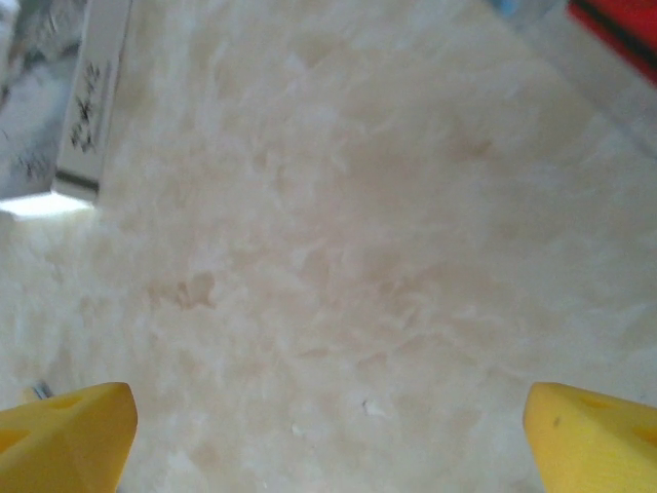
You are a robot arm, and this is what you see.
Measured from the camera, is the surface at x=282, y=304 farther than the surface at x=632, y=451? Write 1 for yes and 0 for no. 1
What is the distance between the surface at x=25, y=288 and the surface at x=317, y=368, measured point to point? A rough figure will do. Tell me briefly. Straight line: 38 cm.
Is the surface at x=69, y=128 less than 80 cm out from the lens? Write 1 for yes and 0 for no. 1
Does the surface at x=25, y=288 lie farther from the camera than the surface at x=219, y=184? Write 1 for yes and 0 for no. 1
